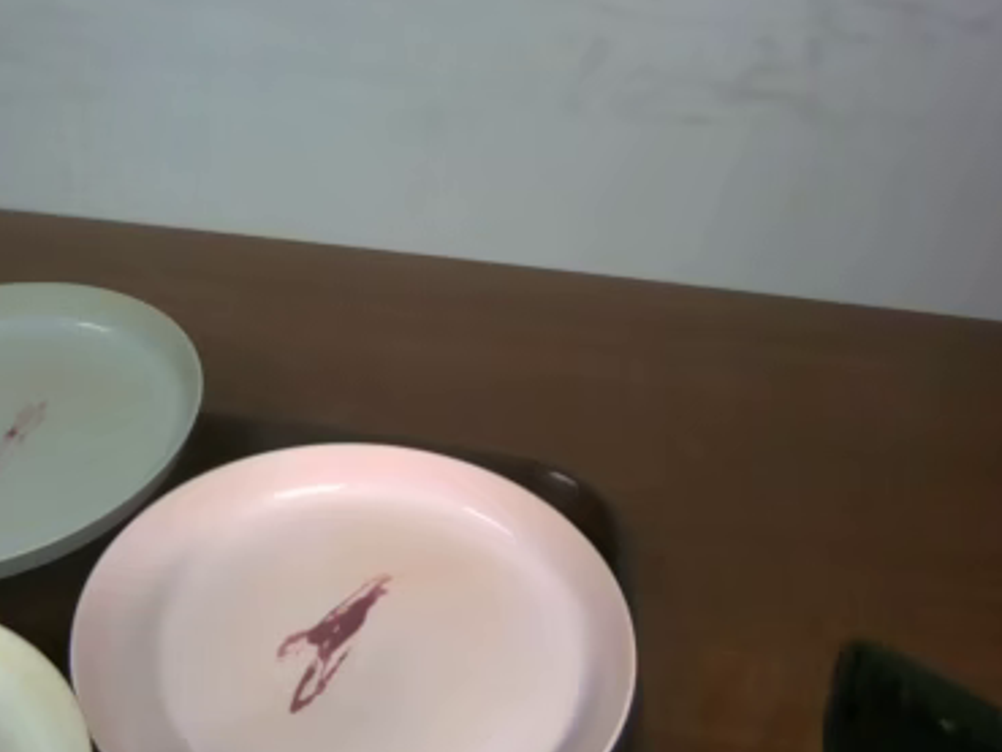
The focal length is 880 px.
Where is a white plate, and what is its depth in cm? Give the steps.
Position in the image: (354, 631)
Edge pixels: (71, 646), (634, 646)
Size in pixels = 634 - 71 = 563 px
Actual size ≈ 18.4 cm
Depth = focal length * actual size / size in pixels = 880 * 18.4 / 563 = 28.8 cm
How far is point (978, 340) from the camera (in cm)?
56.6
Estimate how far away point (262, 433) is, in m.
0.43
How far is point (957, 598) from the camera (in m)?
0.36
